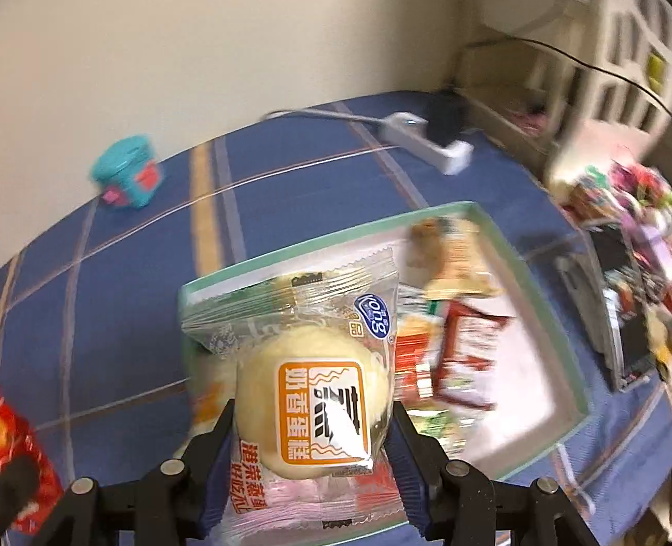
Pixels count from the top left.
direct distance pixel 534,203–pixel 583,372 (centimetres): 21.6
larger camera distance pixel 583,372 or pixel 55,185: pixel 55,185
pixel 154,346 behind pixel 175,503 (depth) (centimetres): 21.1
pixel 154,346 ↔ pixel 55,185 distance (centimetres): 40.0
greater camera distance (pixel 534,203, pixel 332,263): pixel 534,203
